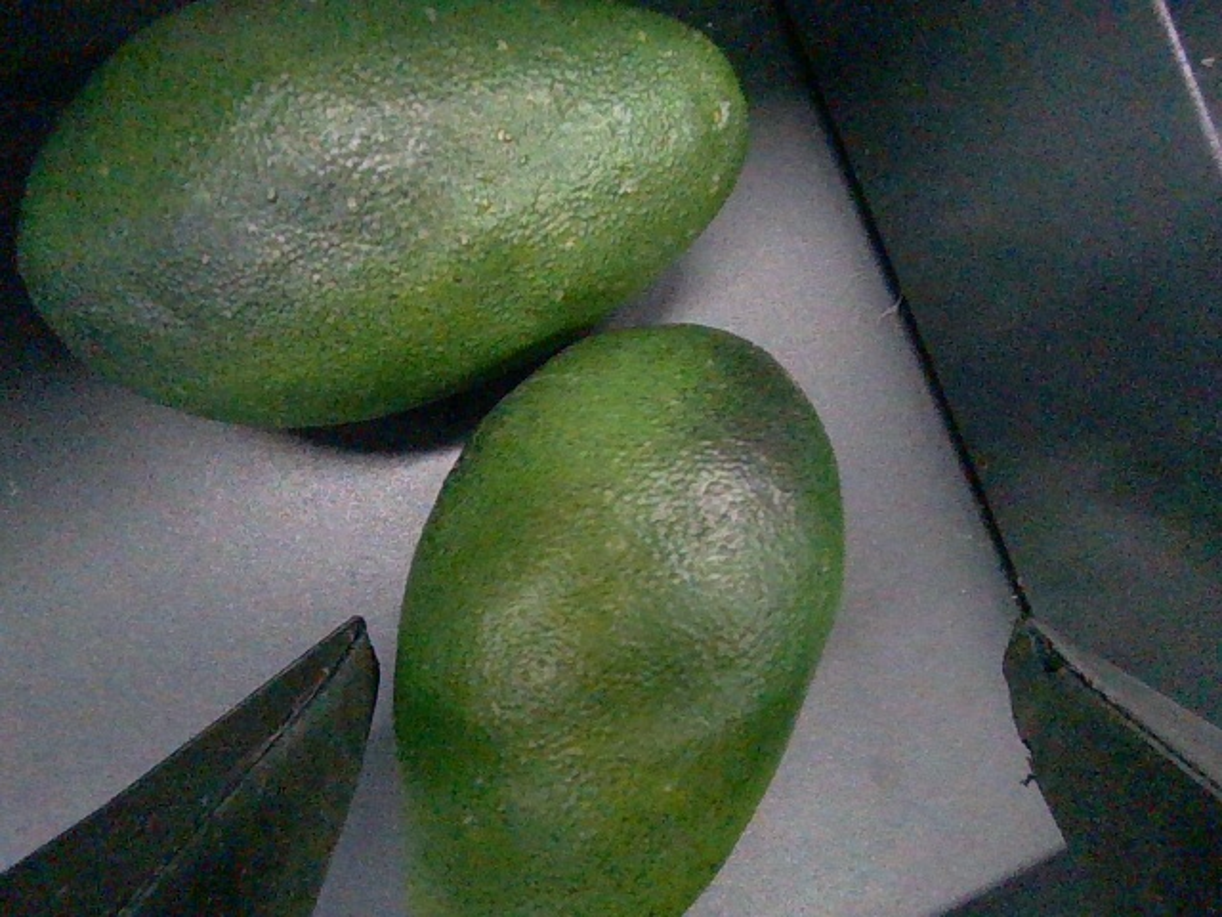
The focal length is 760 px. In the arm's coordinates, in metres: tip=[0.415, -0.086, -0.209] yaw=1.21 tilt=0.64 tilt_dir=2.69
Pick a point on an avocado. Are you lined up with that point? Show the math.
Avocado: pixel (621, 633)
Where the gripper would land if lowered vertically: (672, 638)
Error right in the image: about -0.007 m
Error up in the image: about 0.003 m
Image right, in the arm's axes = (cos(yaw), sin(yaw)) = (cos(1.21), sin(1.21)) = (0.353, 0.936)
Image up, in the arm's axes = (-sin(yaw), cos(yaw)) = (-0.936, 0.353)
Move = error right * image right + error up * image up = -0.007 * (0.353, 0.936) + 0.003 * (-0.936, 0.353) = (-0.005, -0.005) m
Goal = tip + move = (0.415, -0.086) + (-0.005, -0.005) = (0.410, -0.091) m
Distance to move = sqrt((-0.005)^2 + (-0.005)^2) = 0.007 m
Lined up (within 0.02 m)? 0.007 < 0.02, so yes
